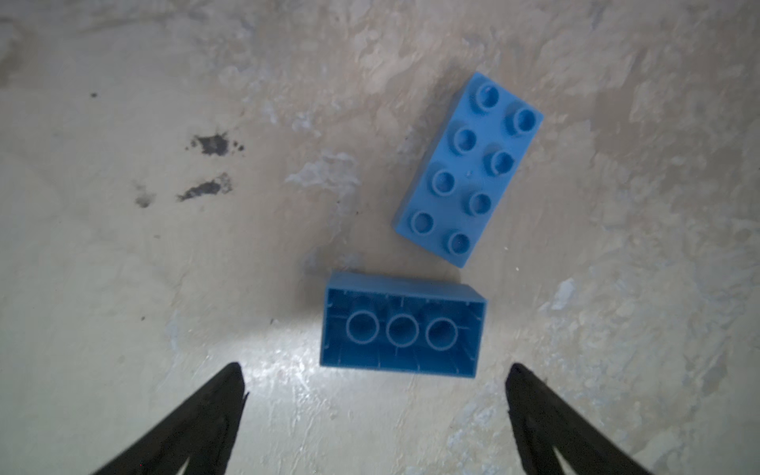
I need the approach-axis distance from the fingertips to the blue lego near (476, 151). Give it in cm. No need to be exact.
about 4 cm

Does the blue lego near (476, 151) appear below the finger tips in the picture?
no

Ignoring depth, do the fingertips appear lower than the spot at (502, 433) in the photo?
no

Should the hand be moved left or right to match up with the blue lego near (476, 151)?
right

